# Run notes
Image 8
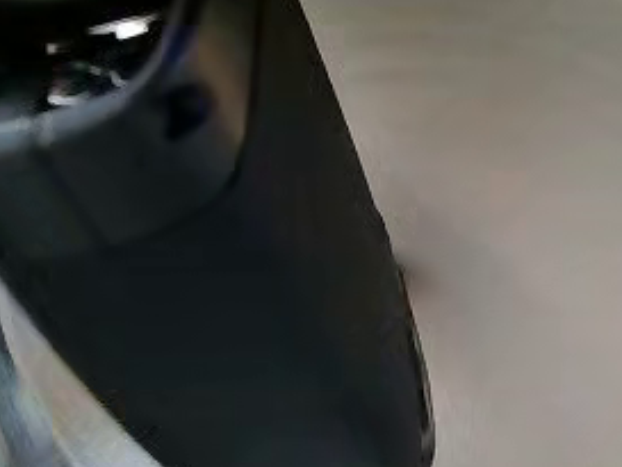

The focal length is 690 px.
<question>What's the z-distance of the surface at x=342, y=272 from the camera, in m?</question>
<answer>0.077 m</answer>
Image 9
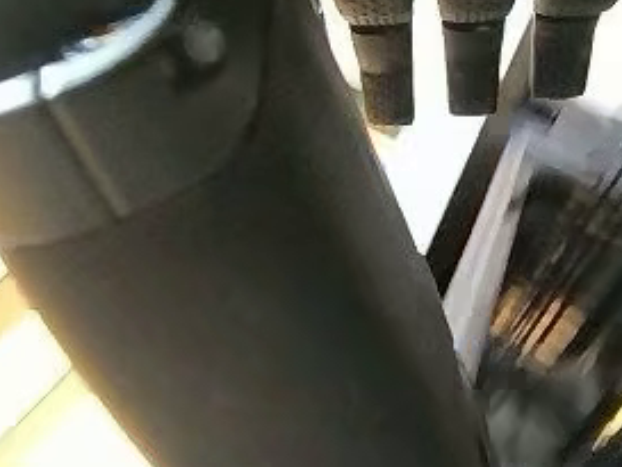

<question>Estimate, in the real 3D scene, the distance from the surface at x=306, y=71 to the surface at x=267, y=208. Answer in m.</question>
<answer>0.012 m</answer>
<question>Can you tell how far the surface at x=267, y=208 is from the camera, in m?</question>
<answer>0.057 m</answer>
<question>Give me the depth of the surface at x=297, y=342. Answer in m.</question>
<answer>0.065 m</answer>
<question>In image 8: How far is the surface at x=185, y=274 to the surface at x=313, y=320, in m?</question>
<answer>0.016 m</answer>
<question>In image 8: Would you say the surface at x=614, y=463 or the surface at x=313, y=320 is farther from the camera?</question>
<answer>the surface at x=614, y=463</answer>
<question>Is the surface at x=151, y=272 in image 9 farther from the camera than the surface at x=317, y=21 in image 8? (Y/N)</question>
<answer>N</answer>
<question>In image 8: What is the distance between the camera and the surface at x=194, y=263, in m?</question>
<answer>0.065 m</answer>
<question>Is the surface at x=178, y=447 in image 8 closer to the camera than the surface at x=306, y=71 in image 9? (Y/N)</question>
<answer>N</answer>
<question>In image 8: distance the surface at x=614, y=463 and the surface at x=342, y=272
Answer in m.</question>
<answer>0.100 m</answer>
